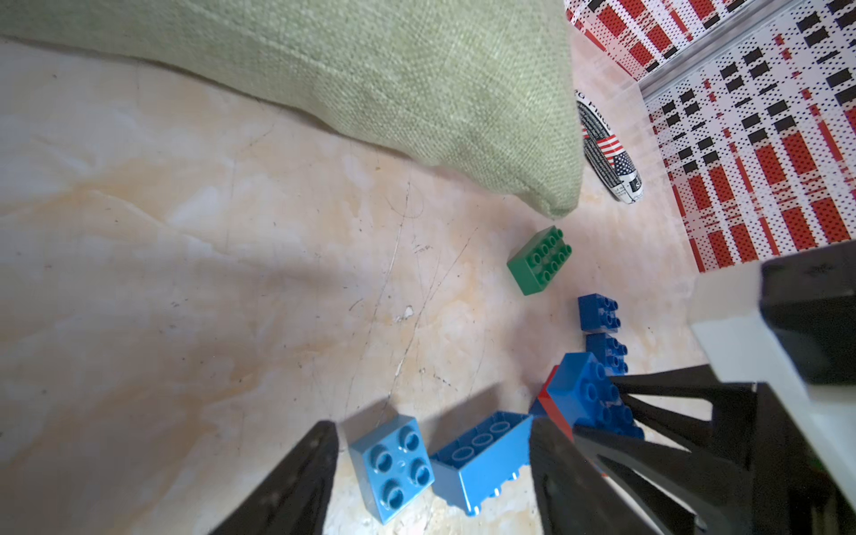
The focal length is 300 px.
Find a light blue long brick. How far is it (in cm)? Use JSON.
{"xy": [481, 458], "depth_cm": 16.0}
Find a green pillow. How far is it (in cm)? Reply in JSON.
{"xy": [323, 68], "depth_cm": 10.8}
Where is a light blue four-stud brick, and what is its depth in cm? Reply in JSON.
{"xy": [393, 467], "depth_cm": 14.1}
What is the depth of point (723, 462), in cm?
12.9
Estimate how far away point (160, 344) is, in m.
0.124
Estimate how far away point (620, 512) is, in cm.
5.8
